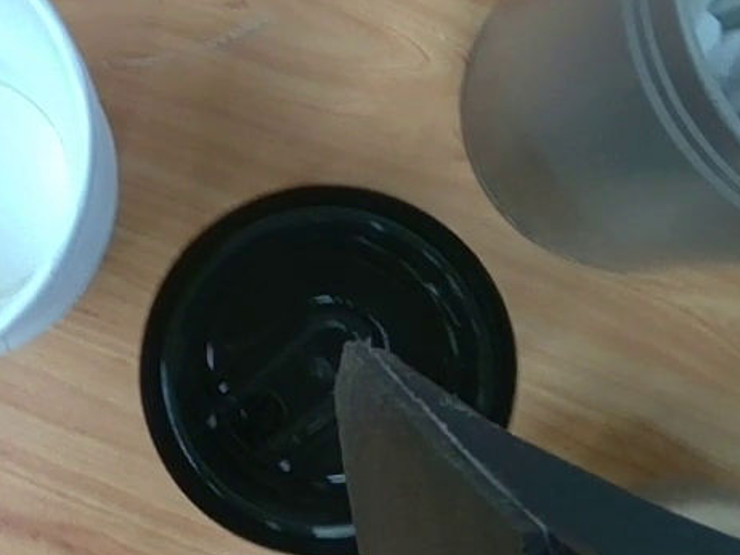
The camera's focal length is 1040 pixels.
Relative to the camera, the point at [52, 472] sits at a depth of 33.1 centimeters.
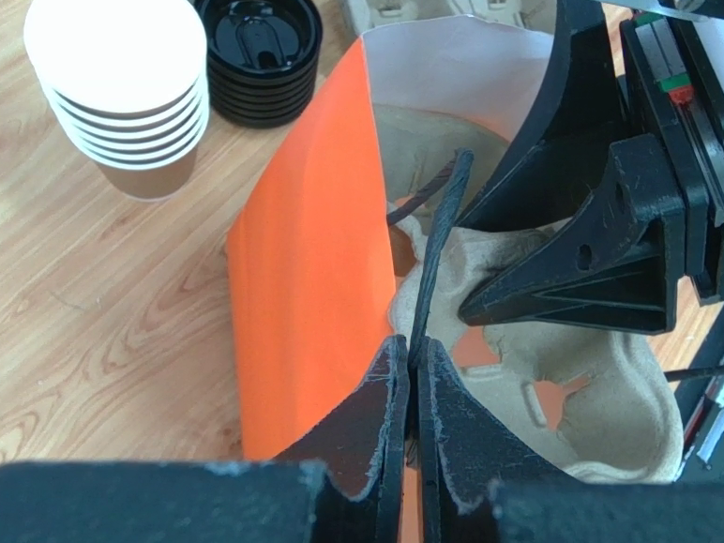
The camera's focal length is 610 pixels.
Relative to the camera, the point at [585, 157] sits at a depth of 21.5 centimeters.
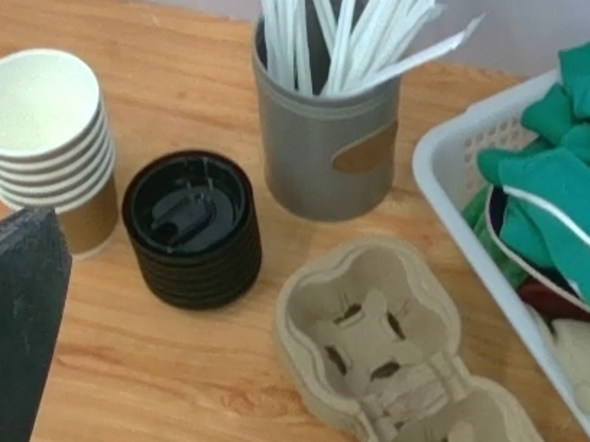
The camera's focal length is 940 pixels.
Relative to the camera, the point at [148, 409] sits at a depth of 66.8 centimeters.
